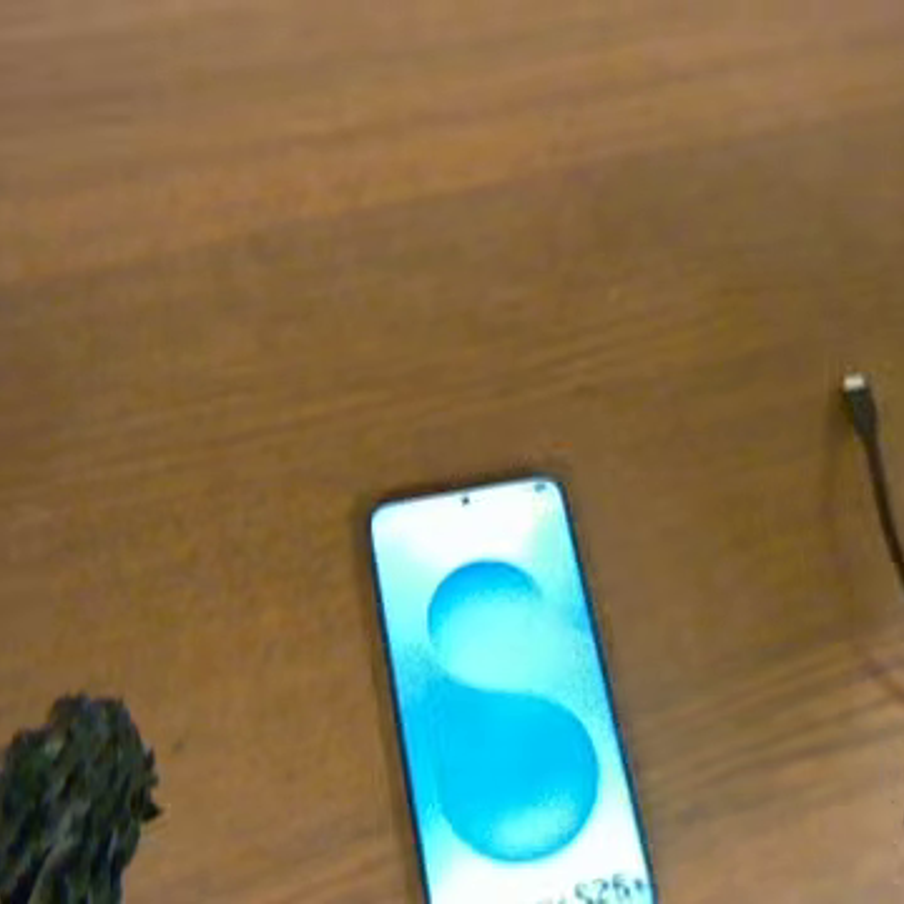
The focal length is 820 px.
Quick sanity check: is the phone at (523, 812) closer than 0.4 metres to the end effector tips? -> yes
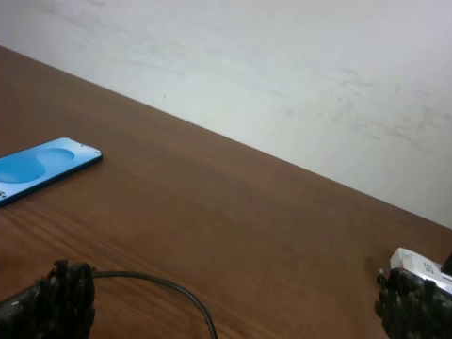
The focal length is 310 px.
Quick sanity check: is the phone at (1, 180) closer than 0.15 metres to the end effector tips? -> no
